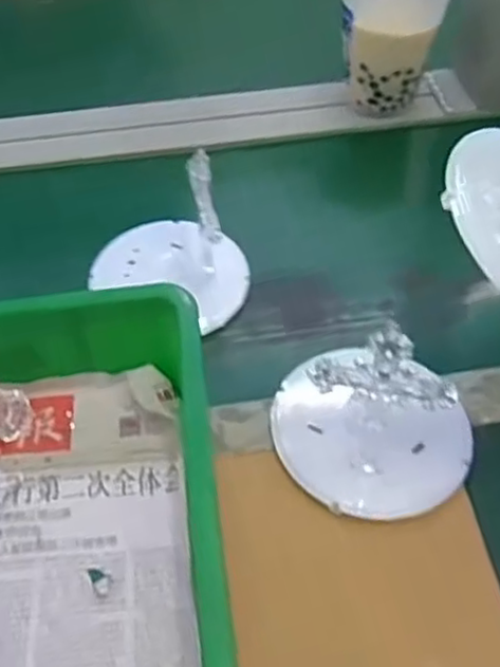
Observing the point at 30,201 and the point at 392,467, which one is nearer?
the point at 392,467

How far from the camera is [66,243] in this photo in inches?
37.79

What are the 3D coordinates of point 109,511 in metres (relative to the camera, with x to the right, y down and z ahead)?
(-0.091, 0.112, 0.473)

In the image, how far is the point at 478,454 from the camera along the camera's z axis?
1.622 ft

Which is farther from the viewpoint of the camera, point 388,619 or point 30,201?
point 30,201

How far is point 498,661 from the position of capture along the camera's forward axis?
0.427 meters

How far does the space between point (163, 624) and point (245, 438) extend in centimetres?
12.7

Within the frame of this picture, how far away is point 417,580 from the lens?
45.3 cm

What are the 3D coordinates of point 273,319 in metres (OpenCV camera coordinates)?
(0.018, -0.012, 0.579)

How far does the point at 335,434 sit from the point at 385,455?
1.35 inches

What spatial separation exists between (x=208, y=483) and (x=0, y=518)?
0.158m

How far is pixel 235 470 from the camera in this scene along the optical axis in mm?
491

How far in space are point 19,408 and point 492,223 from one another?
0.330 meters

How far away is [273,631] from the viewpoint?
43.5cm

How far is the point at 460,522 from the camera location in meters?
0.471

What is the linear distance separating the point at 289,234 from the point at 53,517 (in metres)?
0.586

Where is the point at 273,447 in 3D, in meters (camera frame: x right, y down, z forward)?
(0.015, 0.075, 0.499)

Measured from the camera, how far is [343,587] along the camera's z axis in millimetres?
449

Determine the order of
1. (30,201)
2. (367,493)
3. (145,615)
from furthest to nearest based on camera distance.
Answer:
(30,201) → (367,493) → (145,615)

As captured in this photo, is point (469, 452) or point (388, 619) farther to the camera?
point (469, 452)

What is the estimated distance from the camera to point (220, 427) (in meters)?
0.512

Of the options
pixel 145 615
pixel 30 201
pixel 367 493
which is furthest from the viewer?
pixel 30 201

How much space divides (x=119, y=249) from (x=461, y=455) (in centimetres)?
32.0
